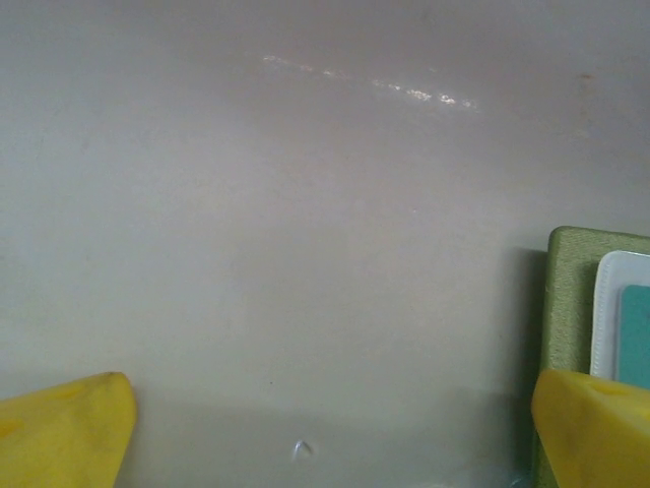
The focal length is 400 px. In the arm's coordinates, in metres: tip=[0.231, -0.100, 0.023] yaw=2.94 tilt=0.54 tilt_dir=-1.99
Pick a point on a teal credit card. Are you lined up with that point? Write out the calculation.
Teal credit card: at (635, 299)
Spot straight below the gripper: (327, 381)
Offset right in the picture ≈ 0.074 m
Offset up in the picture ≈ 0.021 m
Picture right, in the arm's axes = (cos(yaw), sin(yaw)) = (cos(2.94), sin(2.94)) = (-0.980, 0.200)
Picture up, in the arm's axes = (-sin(yaw), cos(yaw)) = (-0.200, -0.980)
Move = offset right × picture right + offset up × picture up = 0.074 × (-0.980, 0.200) + 0.021 × (-0.200, -0.980) = (-0.077, -0.006) m
Goal = tip + move = (0.231, -0.100) + (-0.077, -0.006) = (0.154, -0.106) m
Distance to move = √((-0.077)² + (-0.006)²) = 0.077 m
Lined up (within 0.02 m)? 0.077 ≥ 0.02, so no
